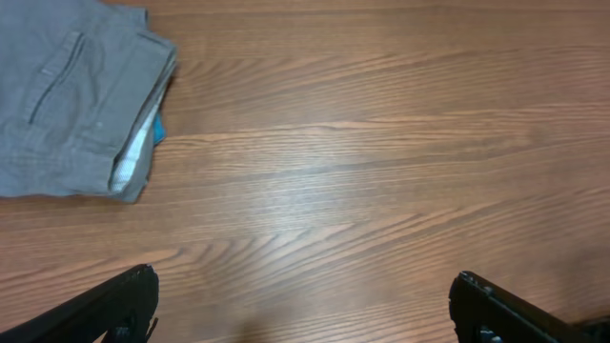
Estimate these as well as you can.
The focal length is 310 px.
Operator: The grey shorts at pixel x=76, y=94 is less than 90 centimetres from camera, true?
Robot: yep
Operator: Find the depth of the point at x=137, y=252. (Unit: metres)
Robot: 0.413
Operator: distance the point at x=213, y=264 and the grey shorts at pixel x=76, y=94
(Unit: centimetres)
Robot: 27.0
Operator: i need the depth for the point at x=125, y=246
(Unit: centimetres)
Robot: 41.2
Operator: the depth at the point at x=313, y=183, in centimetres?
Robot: 47.2
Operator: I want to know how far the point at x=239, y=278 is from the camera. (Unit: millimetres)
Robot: 426
